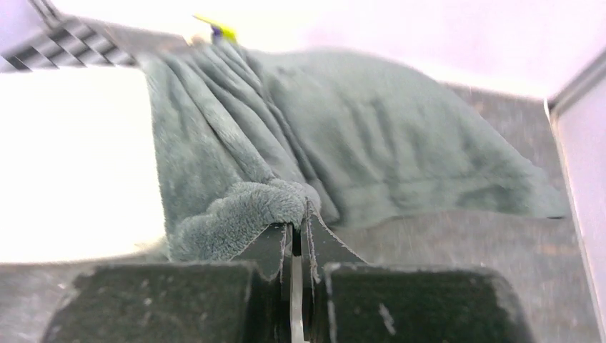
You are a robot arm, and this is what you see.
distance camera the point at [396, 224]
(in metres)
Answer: It's 0.48 m away.
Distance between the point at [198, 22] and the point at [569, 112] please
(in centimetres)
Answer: Roughly 79 cm in a straight line.
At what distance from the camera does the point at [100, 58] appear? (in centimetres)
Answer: Somewhere near 60 cm.
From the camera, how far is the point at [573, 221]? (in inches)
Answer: 19 in from the camera.
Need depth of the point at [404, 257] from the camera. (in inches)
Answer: Looks like 18 in.
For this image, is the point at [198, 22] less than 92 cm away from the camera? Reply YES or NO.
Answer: YES.
